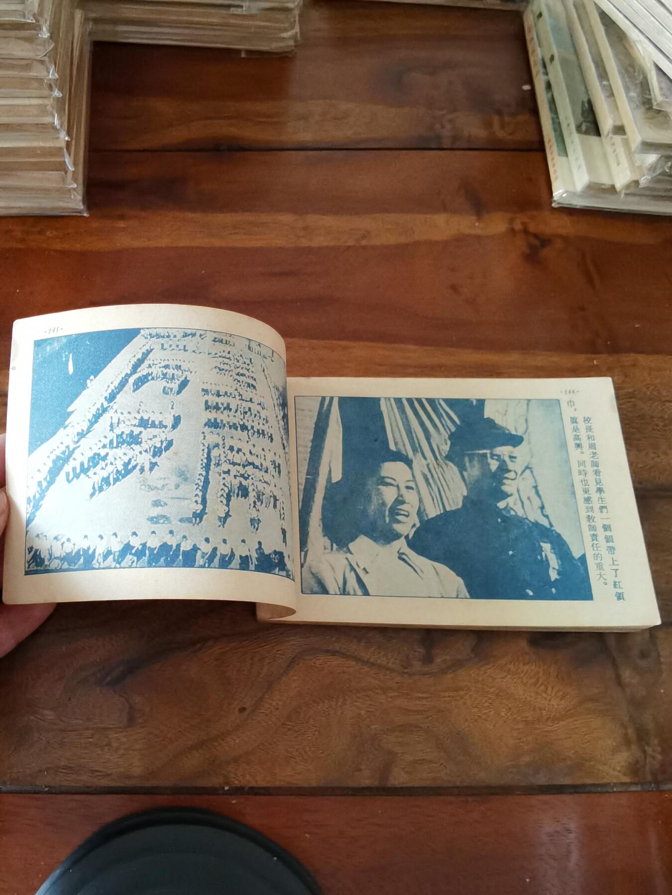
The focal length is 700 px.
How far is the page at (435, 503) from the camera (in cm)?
24.6
